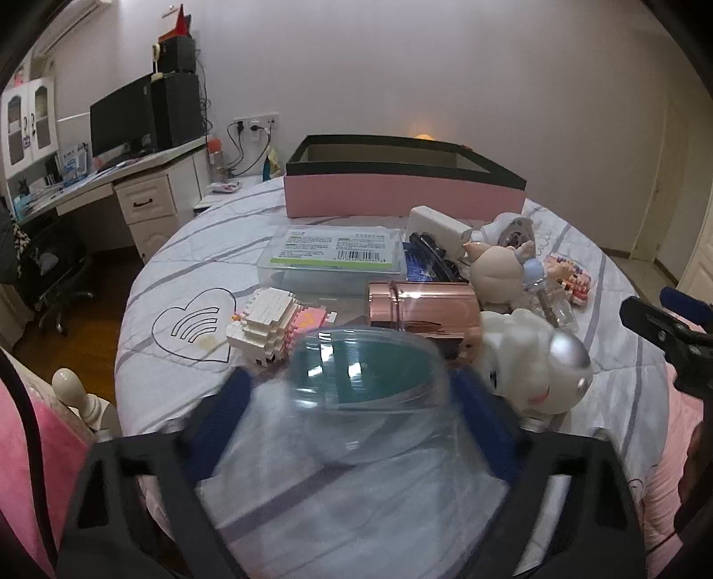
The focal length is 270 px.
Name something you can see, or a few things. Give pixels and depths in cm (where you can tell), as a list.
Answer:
- rose-gold cylinder [424,307]: 10.2 cm
- pig doll [495,271]: 15.5 cm
- teal lid [366,382]: 8.8 cm
- clear labelled case [334,254]
- white block model [263,329]: 12.1 cm

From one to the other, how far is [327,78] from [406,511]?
4.840ft

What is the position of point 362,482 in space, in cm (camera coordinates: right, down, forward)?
(0.4, 7.2, 8.7)

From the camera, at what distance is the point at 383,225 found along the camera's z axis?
10.07 inches

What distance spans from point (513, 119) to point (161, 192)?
1801mm

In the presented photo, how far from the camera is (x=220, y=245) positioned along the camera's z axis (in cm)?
22.1

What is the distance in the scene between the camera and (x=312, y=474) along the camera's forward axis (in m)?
0.089

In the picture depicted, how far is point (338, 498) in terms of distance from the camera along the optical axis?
3.19 inches

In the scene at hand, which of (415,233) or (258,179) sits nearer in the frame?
(415,233)

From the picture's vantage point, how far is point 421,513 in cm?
7.5

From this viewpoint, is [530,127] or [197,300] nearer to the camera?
[197,300]

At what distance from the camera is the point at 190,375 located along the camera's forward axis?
4.76 inches

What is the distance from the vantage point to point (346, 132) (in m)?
1.221

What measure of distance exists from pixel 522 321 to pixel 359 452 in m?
0.086

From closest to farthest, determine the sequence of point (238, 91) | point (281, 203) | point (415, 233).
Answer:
point (415, 233)
point (281, 203)
point (238, 91)

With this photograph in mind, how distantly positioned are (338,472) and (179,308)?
0.141 metres

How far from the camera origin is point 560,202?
1.463 metres

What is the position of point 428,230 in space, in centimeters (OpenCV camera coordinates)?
(5.8, -4.7, 19.6)
